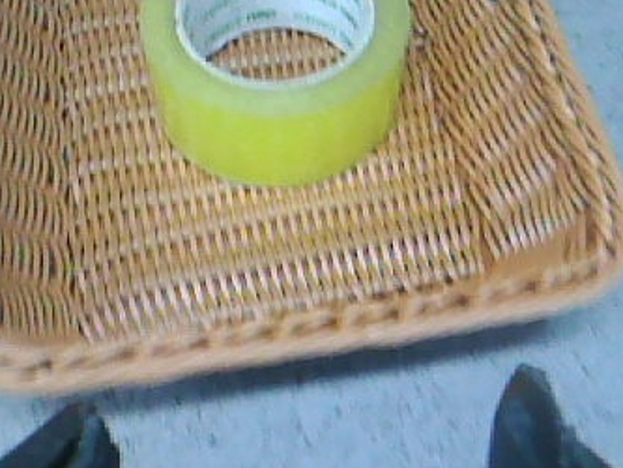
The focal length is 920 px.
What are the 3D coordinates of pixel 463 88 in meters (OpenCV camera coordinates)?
(0.066, -0.063, 0.404)

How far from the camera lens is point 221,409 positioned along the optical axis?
35.5cm

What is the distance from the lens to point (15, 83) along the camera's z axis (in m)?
0.395

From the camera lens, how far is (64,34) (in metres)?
0.446

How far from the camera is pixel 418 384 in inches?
14.11

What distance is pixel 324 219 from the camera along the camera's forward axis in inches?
15.20

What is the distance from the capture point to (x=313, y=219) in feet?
1.266

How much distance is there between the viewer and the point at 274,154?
0.372 metres

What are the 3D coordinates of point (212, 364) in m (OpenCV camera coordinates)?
(-0.032, 0.042, 0.296)

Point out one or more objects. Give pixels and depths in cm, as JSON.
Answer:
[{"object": "tape", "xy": [277, 45], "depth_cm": 43.7}]

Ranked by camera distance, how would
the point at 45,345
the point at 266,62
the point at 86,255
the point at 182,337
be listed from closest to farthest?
the point at 182,337, the point at 45,345, the point at 86,255, the point at 266,62

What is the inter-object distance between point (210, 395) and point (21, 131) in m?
0.136

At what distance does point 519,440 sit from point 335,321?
193 millimetres

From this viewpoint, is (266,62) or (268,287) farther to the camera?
(266,62)

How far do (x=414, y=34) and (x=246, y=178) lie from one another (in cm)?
11.5

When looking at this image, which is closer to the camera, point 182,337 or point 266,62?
point 182,337

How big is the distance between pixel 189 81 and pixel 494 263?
0.460 ft

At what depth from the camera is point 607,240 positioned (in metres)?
0.316
